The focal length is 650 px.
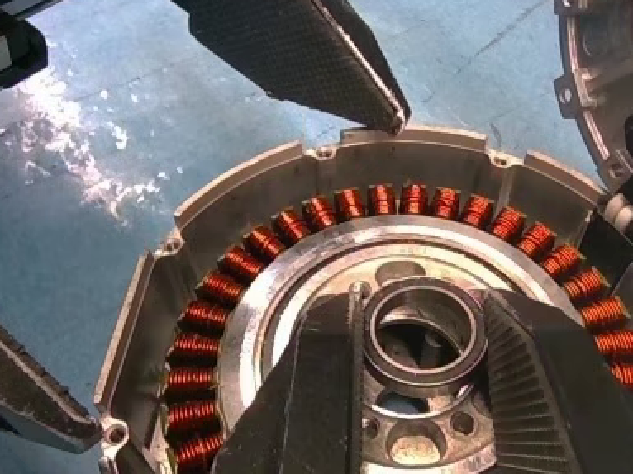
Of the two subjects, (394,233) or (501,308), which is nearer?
(501,308)

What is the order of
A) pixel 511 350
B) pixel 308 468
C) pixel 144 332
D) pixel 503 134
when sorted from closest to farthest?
1. pixel 308 468
2. pixel 511 350
3. pixel 144 332
4. pixel 503 134

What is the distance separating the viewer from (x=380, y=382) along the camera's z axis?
96 mm

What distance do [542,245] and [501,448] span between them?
45mm

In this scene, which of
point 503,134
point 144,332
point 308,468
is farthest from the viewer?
point 503,134

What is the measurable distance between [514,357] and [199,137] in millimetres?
118

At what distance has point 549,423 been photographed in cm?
6.9

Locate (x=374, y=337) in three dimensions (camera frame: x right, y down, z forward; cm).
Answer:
(0.9, 1.5, 9.9)

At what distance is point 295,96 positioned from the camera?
0.411 ft

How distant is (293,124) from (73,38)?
3.08 inches

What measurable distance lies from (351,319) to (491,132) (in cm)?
9.8

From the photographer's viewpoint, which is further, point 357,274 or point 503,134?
point 503,134

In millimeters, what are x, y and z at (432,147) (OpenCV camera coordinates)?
(22, -17, 126)

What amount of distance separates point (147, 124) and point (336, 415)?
0.429 feet

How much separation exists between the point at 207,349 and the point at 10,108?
0.116 m

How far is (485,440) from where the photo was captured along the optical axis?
0.301ft

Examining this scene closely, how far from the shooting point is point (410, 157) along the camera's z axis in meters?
0.127

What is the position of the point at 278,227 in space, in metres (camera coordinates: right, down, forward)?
(-0.007, -0.002, 0.125)

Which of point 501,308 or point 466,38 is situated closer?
point 501,308

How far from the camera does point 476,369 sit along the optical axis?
9.4cm

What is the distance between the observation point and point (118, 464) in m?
0.095

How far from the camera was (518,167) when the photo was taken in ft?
0.402

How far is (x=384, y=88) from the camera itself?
113mm
